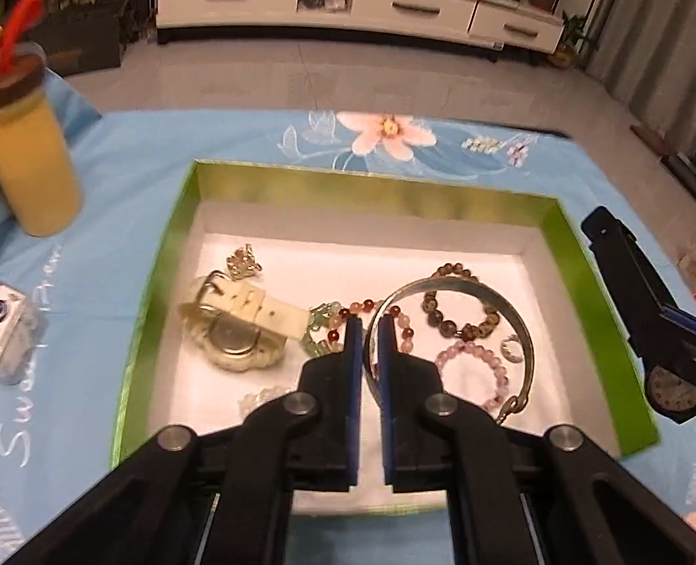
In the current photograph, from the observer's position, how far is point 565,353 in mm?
266

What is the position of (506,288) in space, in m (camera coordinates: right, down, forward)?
(0.130, 0.007, 0.315)

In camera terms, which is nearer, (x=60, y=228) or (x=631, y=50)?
(x=60, y=228)

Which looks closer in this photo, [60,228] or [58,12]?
[60,228]

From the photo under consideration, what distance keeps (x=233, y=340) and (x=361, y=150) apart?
0.826ft

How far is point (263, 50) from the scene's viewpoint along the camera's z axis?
1.455m

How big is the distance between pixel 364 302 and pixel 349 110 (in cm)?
116.3

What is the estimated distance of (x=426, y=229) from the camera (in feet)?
0.999

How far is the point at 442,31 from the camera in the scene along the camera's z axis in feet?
5.240

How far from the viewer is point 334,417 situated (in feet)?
0.269

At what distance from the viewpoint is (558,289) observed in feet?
0.927

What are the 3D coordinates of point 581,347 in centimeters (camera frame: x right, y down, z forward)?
(16.3, 5.1, 24.9)

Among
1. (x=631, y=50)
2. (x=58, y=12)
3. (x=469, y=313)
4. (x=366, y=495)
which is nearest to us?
(x=366, y=495)

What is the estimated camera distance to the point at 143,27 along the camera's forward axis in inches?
53.55

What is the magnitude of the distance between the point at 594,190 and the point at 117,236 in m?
0.530

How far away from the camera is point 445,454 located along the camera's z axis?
72 millimetres

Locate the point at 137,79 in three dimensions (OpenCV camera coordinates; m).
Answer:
(-0.802, -0.720, 1.210)

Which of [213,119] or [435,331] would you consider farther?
[213,119]

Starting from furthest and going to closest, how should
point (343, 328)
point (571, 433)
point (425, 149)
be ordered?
point (425, 149), point (343, 328), point (571, 433)

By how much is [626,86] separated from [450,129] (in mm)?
2357

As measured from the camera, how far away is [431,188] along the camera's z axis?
271mm

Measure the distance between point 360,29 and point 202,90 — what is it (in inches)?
32.39

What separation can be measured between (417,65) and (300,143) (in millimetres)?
1502
